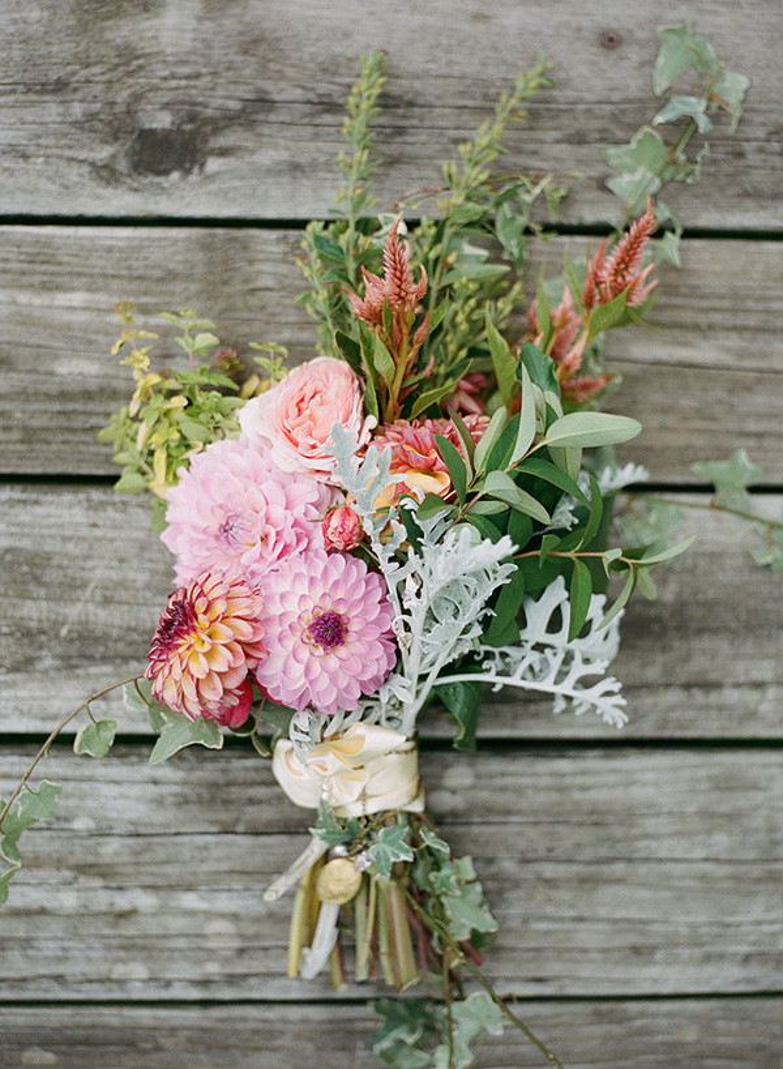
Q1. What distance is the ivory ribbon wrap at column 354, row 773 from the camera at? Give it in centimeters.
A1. 54.7 centimeters

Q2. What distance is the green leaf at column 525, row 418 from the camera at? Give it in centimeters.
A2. 44.2 centimeters

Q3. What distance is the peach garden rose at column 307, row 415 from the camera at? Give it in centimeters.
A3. 48.2 centimeters

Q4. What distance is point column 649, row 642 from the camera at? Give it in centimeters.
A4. 64.6 centimeters

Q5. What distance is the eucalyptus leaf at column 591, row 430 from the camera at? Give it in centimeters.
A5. 43.9 centimeters

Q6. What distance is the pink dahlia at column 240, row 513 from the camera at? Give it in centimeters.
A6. 48.2 centimeters

